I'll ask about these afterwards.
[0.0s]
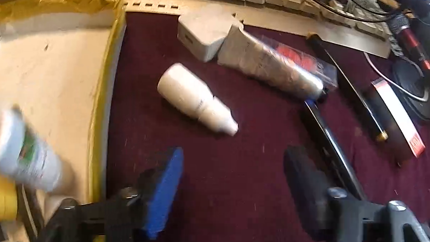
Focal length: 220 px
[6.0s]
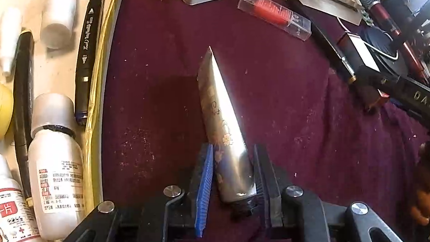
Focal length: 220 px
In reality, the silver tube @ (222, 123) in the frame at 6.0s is 21 millimetres wide.
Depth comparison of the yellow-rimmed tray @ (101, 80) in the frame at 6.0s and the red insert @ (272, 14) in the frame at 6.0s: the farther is the red insert.
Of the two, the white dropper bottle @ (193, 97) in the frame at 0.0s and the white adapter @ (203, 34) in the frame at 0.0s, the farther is the white adapter.
